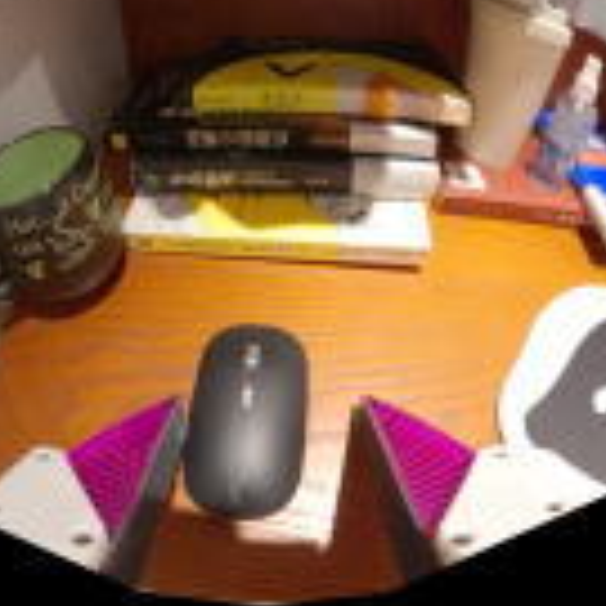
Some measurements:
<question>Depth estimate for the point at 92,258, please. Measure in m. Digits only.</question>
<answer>0.208</answer>
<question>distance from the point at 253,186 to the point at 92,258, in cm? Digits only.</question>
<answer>12.0</answer>
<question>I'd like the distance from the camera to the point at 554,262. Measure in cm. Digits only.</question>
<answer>28.6</answer>
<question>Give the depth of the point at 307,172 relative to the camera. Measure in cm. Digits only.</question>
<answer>25.5</answer>
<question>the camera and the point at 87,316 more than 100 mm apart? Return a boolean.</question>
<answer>true</answer>
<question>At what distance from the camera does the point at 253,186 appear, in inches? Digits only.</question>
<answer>10.3</answer>
